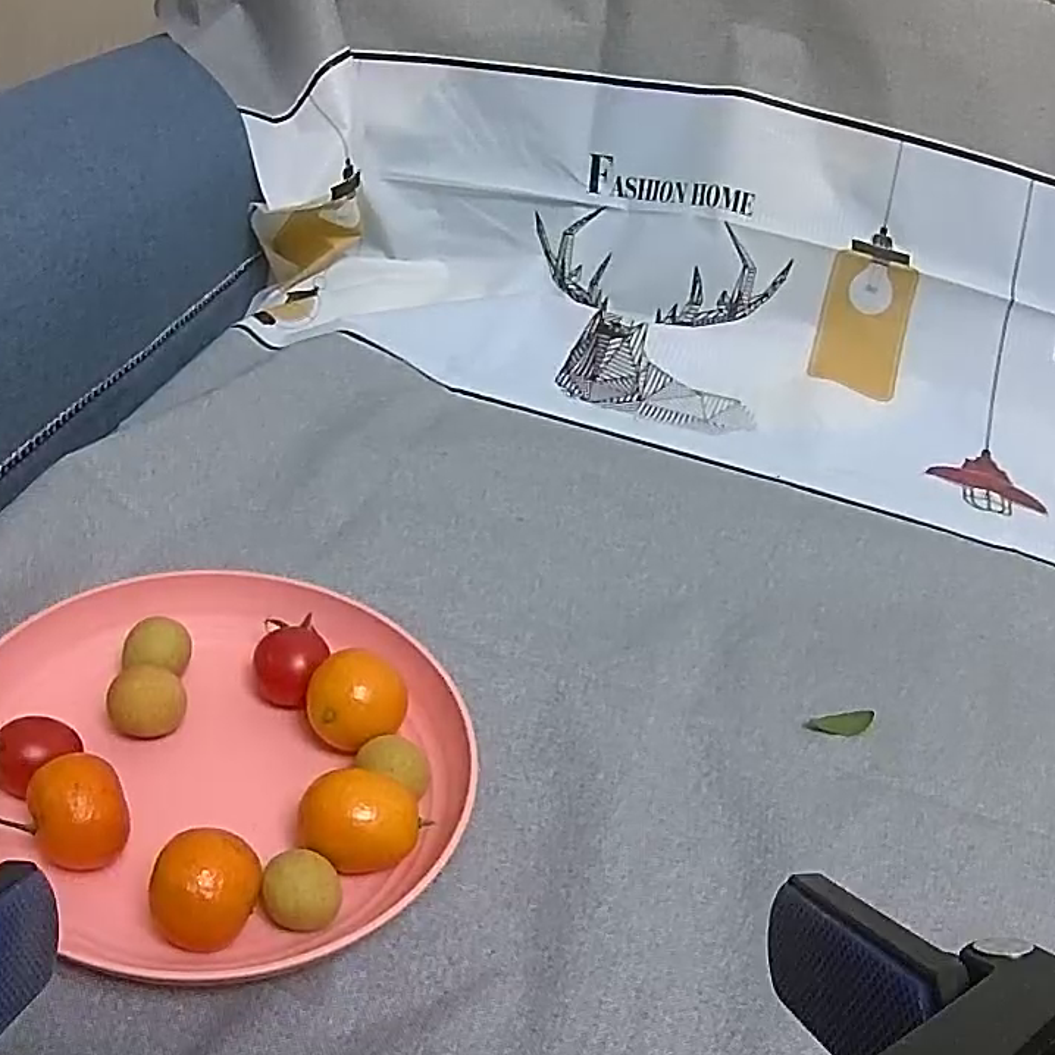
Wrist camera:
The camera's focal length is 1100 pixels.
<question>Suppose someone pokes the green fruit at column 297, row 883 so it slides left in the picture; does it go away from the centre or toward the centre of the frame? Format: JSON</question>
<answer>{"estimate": "away from the centre"}</answer>
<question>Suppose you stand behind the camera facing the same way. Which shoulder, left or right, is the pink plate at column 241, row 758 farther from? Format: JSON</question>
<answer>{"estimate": "right"}</answer>
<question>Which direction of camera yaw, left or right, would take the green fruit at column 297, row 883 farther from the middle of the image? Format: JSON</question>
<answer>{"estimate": "right"}</answer>
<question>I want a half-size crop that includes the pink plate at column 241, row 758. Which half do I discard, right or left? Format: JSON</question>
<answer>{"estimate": "right"}</answer>
